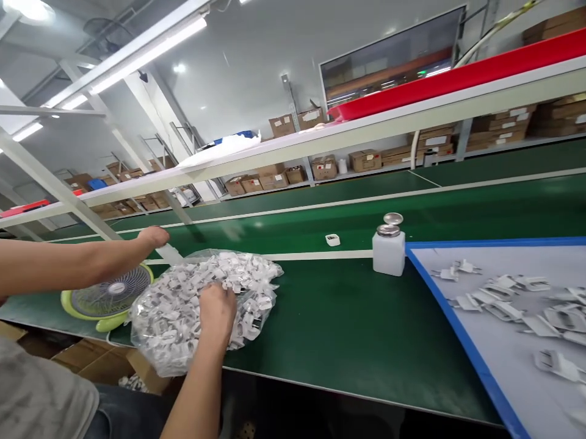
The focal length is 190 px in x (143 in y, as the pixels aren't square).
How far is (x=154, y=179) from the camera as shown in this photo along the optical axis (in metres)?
0.523

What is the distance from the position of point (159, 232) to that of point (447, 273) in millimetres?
742

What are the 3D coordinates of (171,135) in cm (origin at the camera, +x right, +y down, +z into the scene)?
(-211.2, -195.5, 296.1)

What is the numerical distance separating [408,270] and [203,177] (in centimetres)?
60.8

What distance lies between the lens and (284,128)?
2736mm

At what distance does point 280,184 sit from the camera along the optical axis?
3447 millimetres

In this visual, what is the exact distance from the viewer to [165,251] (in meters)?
0.625

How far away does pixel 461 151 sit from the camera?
3.055m

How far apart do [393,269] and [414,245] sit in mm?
141

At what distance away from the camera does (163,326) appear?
411 mm

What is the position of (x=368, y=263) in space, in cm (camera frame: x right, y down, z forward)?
(19.6, 16.0, 57.6)

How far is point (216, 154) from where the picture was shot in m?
0.476

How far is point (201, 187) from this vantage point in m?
4.020

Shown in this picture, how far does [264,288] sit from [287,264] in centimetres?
12.7

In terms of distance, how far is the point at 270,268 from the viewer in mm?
567

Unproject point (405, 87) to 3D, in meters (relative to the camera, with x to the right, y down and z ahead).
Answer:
(0.184, -0.296, 0.366)
